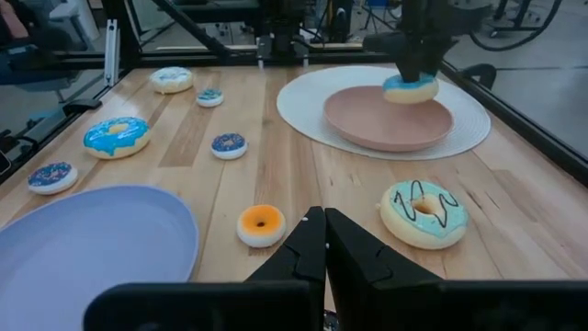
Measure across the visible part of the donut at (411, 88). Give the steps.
Physical size ~ 7.8 cm
Opposite edges: (383, 90), (438, 87)
Size in the image = sqrt((438 - 383)**2 + (90 - 87)**2) = 55 px
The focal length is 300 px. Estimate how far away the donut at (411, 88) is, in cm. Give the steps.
Distance from the camera = focal length * physical size / size in the image = 300 * 7.8 / 55 = 42.5 cm
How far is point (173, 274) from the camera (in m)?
0.26
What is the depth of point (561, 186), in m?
0.36
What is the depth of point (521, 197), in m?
0.35
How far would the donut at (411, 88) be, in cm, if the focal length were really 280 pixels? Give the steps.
Distance from the camera = focal length * physical size / size in the image = 280 * 7.8 / 55 = 39.7 cm
